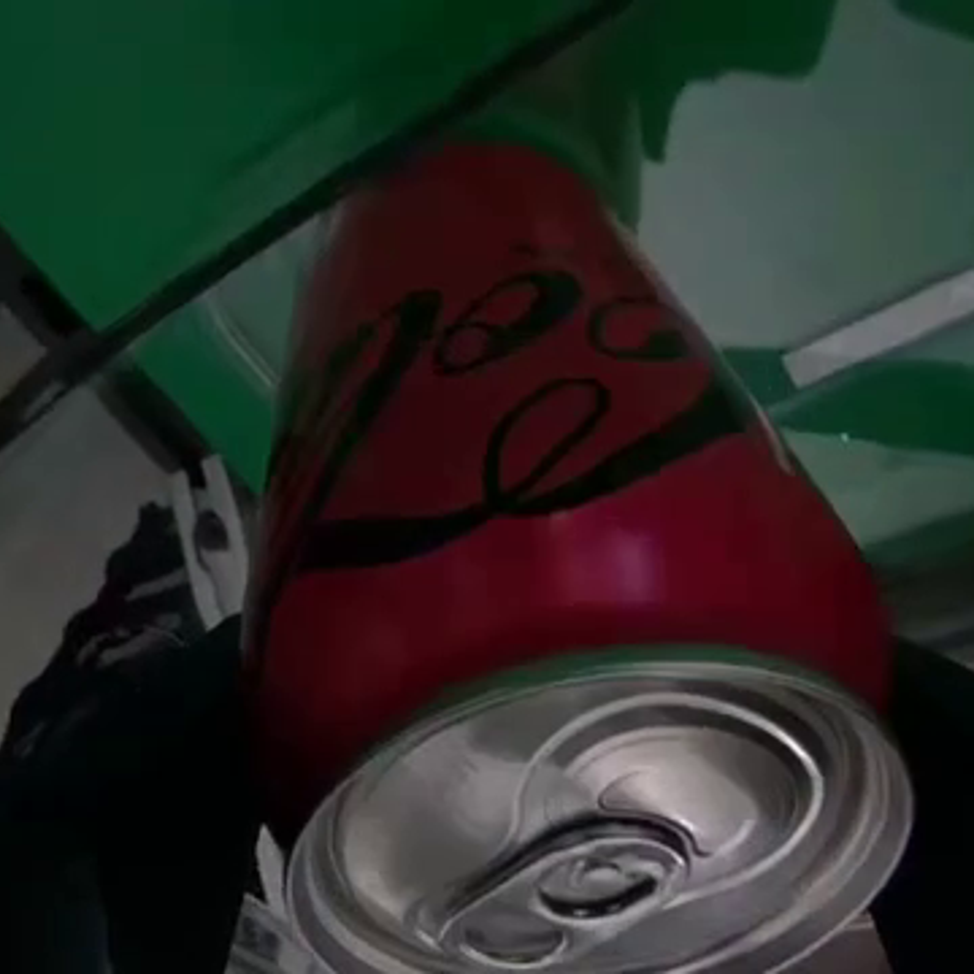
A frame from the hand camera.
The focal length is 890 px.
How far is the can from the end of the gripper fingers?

~41 mm

